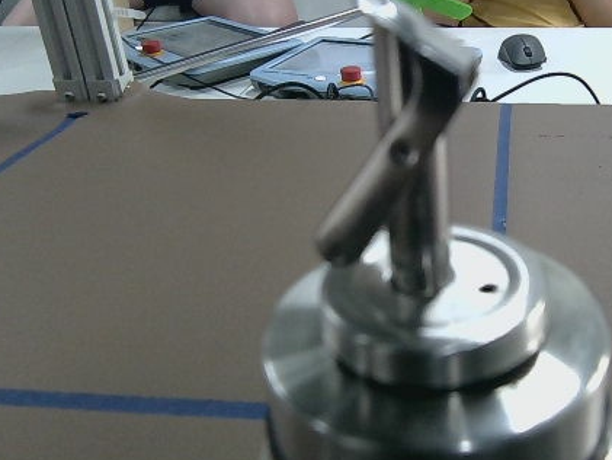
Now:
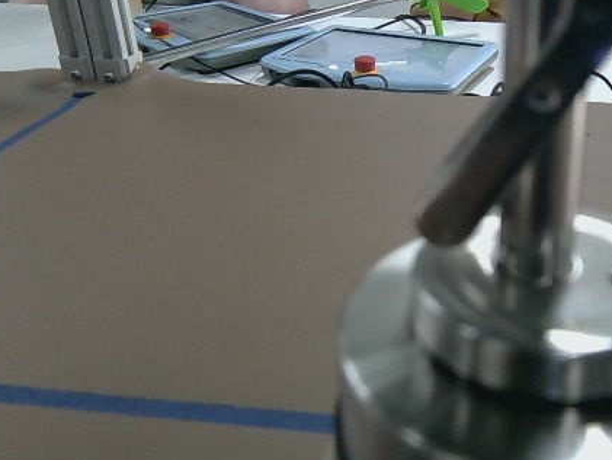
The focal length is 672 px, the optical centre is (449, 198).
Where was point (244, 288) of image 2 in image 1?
[233, 293]
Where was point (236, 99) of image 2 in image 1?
[223, 114]
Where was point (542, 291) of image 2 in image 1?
moved
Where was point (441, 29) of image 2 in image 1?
hidden
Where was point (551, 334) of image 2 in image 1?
moved
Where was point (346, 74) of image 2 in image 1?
[331, 86]
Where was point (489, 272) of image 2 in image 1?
moved
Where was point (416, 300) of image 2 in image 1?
moved
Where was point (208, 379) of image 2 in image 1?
[199, 377]
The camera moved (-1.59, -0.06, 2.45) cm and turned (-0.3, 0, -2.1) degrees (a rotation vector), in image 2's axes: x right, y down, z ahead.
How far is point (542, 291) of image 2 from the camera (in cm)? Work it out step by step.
Same point in image 1: it moved, so can't triangulate
Estimated depth ≈ 13.1 cm
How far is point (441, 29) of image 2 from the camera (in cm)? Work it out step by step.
Same point in image 1: hidden, so can't triangulate
Estimated depth ≈ 114.9 cm
